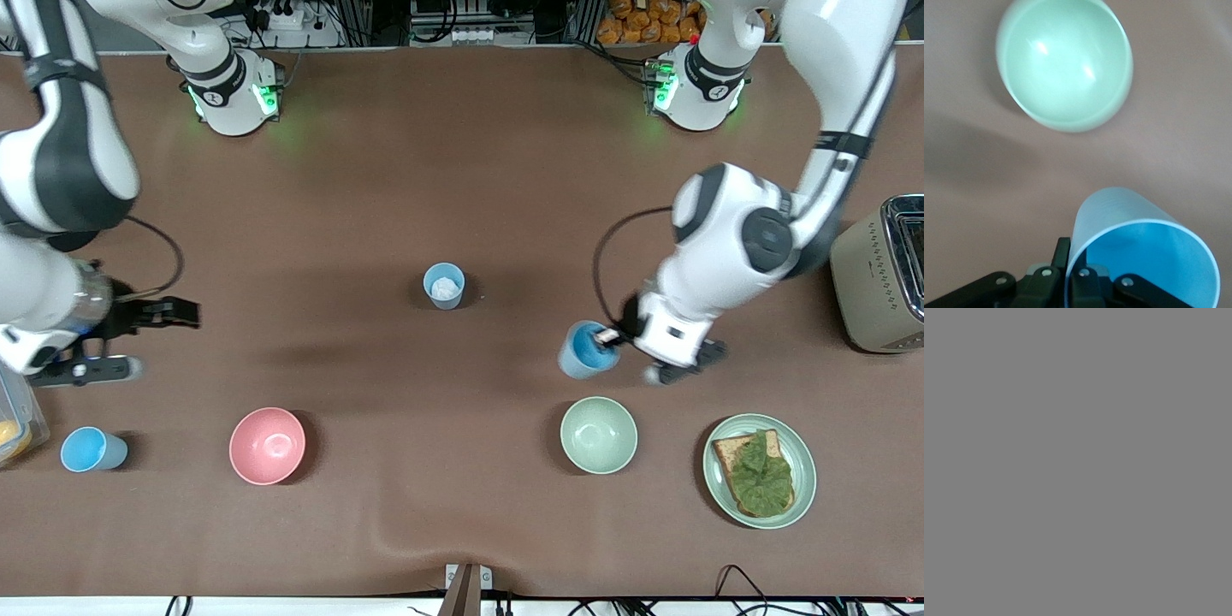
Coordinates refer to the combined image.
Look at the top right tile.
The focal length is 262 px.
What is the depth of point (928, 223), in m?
0.313
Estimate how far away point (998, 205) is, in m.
0.331
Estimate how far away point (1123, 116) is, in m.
0.348
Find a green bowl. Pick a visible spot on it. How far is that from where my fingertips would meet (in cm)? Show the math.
Where the fingertips would meet: pixel (1071, 262), depth ≈ 16.4 cm
Green bowl: pixel (1064, 64), depth ≈ 30.5 cm
Ahead = object depth - fingertip depth = 30.5 - 16.4 = 14.1 cm
Right of the fingertips ≈ -1.7 cm
Down from the fingertips ≈ -18.0 cm
Total distance = √(ahead² + right² + down²) = √(14.1² + (-1.7)² + (-18.0)²) = 22.9 cm
